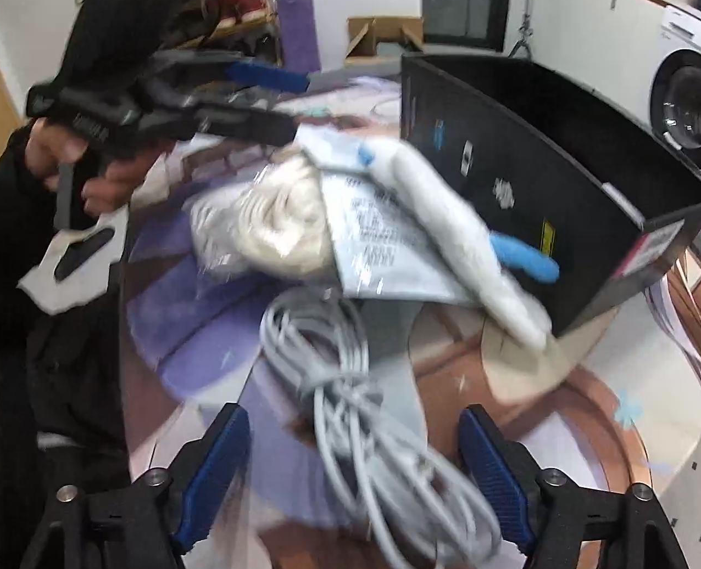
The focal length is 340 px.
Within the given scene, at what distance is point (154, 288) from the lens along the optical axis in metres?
0.169

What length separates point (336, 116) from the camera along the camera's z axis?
277mm

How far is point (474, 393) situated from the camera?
123 mm

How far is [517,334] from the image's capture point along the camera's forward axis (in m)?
0.123

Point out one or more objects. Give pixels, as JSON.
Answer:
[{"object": "coiled white cable", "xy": [364, 416]}]

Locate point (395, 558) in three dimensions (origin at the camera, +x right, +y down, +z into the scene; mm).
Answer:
(15, 91, 84)

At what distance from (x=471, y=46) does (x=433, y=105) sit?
7.835 ft

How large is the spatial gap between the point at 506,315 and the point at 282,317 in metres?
0.092

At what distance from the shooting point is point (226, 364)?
5.44 inches

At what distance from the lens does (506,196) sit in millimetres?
141

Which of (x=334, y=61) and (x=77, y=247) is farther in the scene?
(x=334, y=61)

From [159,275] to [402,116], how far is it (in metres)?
0.187

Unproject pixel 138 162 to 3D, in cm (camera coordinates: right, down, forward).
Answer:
(-13.3, -8.2, 17.3)

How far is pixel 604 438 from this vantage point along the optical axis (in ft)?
0.337

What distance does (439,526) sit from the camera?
0.277 feet

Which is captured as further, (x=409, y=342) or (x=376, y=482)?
(x=409, y=342)

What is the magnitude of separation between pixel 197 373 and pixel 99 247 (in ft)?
3.561

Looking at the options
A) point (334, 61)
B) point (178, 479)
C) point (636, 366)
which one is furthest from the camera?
point (334, 61)
